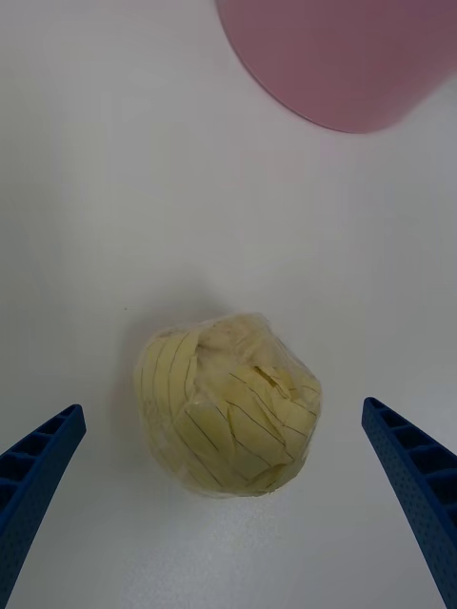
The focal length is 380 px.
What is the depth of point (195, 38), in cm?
20.2
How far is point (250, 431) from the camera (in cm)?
11.1
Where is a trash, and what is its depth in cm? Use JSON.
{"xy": [229, 417], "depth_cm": 10.9}
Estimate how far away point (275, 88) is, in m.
0.204
